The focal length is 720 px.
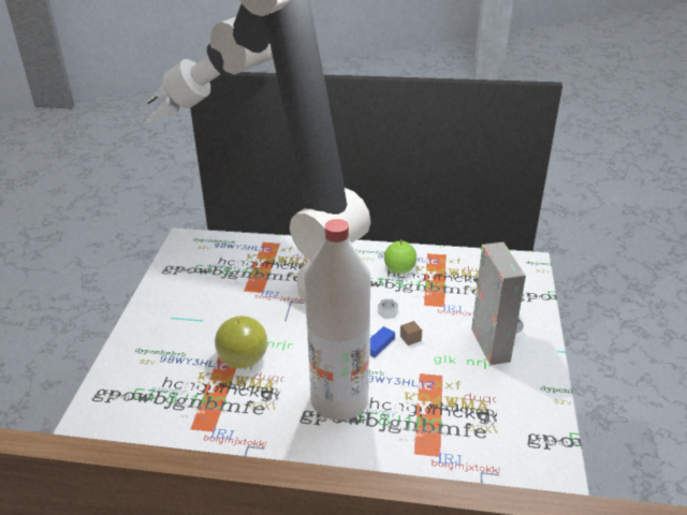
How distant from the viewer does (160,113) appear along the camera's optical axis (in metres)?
1.38

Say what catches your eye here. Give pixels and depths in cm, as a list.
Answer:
- bottle (338, 325): 94.2 cm
- block (410, 333): 116.2 cm
- box (497, 303): 107.2 cm
- nut (388, 308): 125.2 cm

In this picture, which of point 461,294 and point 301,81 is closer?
point 301,81

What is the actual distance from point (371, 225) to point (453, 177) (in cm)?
22.3

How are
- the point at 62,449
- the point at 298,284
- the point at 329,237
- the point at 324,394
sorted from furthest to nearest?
the point at 298,284
the point at 324,394
the point at 329,237
the point at 62,449

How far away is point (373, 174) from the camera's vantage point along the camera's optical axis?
5.233ft

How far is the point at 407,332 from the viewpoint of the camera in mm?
1164

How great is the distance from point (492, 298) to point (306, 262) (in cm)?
40.3

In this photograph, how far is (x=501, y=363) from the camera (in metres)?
1.14

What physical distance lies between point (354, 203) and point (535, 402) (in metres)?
0.42

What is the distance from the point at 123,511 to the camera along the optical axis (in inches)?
19.25

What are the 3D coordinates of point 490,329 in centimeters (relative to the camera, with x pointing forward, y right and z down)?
(111.8, 22.5, 11.1)

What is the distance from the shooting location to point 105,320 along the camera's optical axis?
215.2 cm

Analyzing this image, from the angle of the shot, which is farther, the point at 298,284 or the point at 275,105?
the point at 275,105

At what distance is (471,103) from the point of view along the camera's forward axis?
4.824 ft

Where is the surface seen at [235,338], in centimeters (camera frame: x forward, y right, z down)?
(108.9, -16.4, 12.3)

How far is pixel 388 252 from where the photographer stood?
131.0 cm

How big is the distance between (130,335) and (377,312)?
42.0cm
